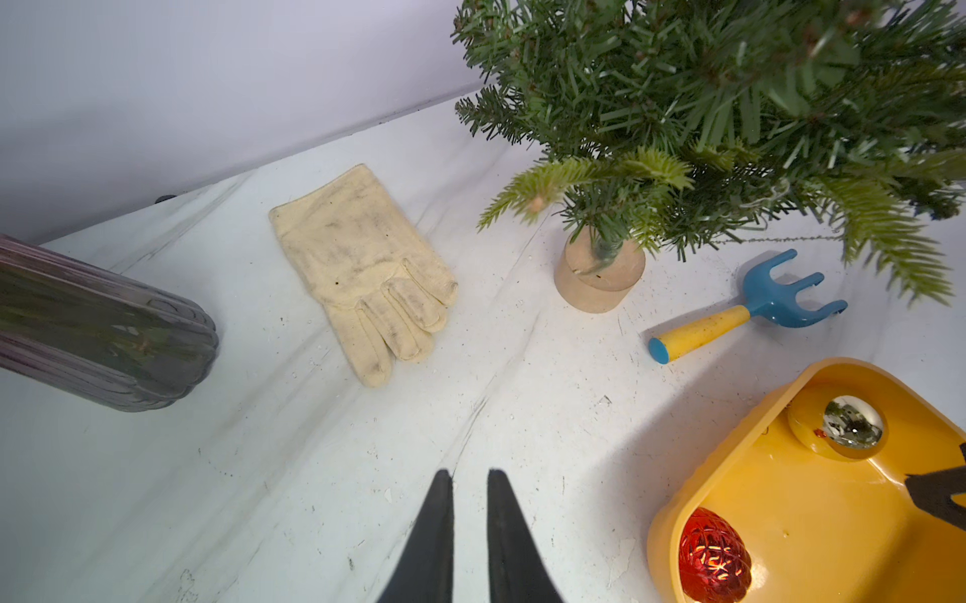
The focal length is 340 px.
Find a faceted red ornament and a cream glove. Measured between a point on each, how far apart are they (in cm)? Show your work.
Faceted red ornament: at (712, 556), depth ~ 24.0 cm
Cream glove: at (377, 277), depth ~ 37.1 cm
Offset across the image ~ 33.6 cm
Depth offset = 37.1 - 24.0 = 13.1 cm
Distance = sqrt(offset across the image**2 + depth offset**2) = sqrt(33.6**2 + 13.1**2) = 36.1 cm
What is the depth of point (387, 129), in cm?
47.7
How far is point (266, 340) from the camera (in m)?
0.350
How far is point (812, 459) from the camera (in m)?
0.298
